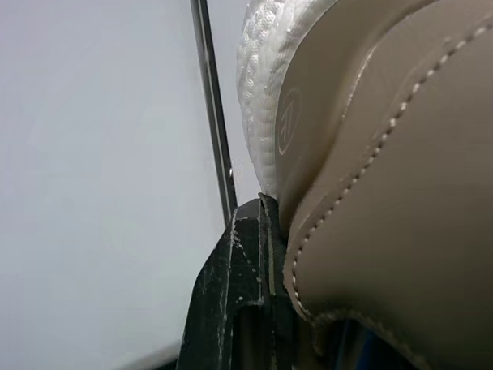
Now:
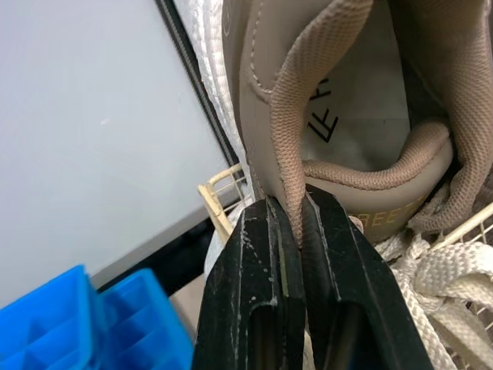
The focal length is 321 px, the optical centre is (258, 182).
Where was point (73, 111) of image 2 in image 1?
[126, 227]
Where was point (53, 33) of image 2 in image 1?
[133, 163]
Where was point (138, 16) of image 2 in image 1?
[204, 158]
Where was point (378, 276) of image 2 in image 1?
on the gripper
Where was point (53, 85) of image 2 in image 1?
[119, 203]
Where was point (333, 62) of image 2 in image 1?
out of view
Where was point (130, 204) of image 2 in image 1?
[147, 319]
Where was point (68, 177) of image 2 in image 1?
[102, 284]
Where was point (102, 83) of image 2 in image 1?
[158, 207]
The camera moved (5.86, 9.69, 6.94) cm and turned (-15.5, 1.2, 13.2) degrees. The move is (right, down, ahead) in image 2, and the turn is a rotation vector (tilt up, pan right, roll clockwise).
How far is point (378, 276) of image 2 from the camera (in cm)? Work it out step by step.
Match in image 1: it moves with the camera, so can't triangulate
Depth ≈ 6.3 cm
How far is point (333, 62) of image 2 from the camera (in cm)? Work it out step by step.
Match in image 1: out of view, so can't triangulate
Depth ≈ 7.0 cm
